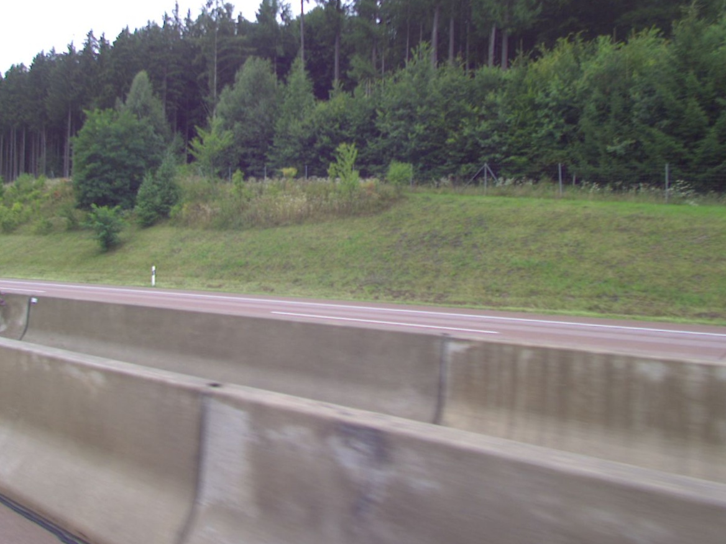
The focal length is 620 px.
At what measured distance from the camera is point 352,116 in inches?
1863

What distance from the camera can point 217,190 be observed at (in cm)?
4829

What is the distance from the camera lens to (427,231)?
107ft

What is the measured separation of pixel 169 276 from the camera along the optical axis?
36.4m

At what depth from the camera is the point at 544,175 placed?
128ft

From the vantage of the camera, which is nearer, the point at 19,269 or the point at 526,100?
the point at 526,100

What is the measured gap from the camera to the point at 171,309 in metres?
16.2

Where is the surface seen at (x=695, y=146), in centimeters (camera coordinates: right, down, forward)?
(1649, -623, 3378)

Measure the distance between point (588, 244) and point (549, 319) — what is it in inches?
464

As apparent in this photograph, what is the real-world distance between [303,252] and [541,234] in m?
12.4

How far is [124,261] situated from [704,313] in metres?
33.9

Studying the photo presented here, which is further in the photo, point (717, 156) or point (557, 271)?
point (717, 156)

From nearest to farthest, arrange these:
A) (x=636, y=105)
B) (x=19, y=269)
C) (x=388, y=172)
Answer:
(x=636, y=105) → (x=388, y=172) → (x=19, y=269)

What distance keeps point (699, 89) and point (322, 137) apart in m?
24.7

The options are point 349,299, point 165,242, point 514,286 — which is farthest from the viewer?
point 165,242

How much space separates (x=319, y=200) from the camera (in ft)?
135

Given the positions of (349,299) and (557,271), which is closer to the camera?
(349,299)

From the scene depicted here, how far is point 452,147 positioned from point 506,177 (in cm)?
403

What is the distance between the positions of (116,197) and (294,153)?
16.6 m

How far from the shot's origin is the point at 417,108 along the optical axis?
43301 mm

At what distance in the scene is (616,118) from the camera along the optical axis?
3528 centimetres

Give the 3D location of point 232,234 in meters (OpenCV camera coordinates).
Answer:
(-8.77, -2.41, 40.67)

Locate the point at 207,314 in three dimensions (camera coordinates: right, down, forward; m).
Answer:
(-3.80, 1.02, 14.84)
